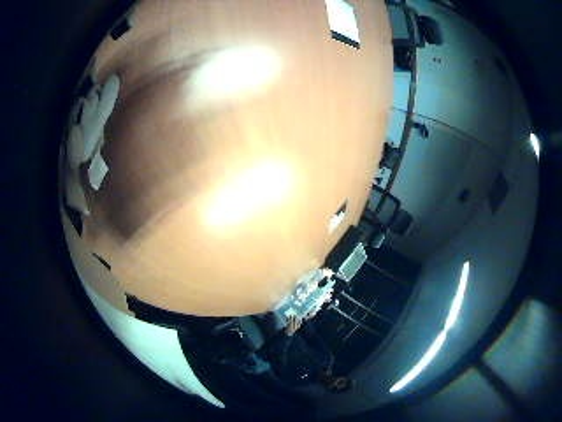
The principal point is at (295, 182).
Which one's nearer, the spot at pixel (399, 152) or the spot at pixel (243, 125)? the spot at pixel (243, 125)
Which one's nearer, the spot at pixel (250, 113) or the spot at pixel (404, 115)? the spot at pixel (250, 113)
Which one's nearer, the spot at pixel (295, 123) or the spot at pixel (243, 271)? the spot at pixel (295, 123)
